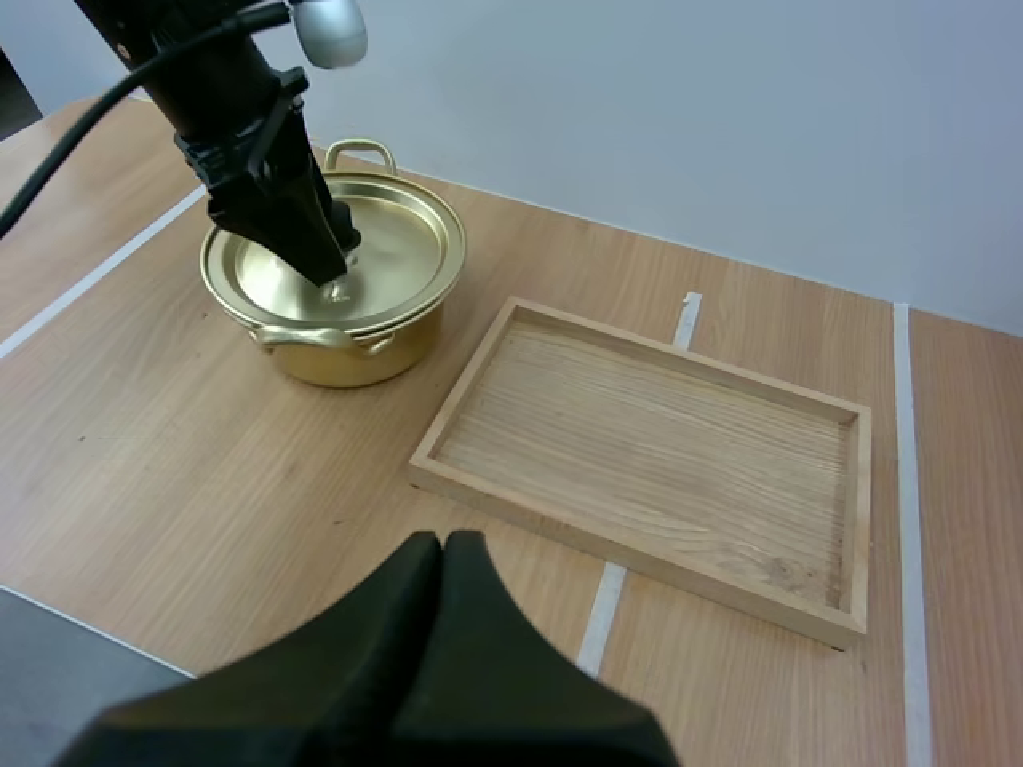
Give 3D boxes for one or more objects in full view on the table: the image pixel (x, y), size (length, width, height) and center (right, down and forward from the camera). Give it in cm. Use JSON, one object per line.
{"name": "wooden tray", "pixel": [748, 492], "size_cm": [25.8, 16.3, 2.5], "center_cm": [8.8, 4.2, 39.2]}

